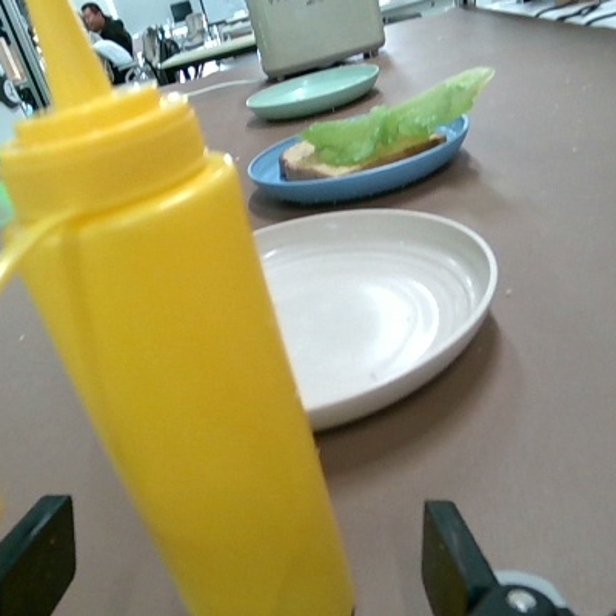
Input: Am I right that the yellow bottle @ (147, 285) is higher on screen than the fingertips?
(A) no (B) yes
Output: (B)
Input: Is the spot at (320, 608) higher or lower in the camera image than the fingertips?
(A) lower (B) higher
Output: (A)
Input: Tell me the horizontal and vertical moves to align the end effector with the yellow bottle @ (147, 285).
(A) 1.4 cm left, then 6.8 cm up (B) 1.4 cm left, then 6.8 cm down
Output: (A)
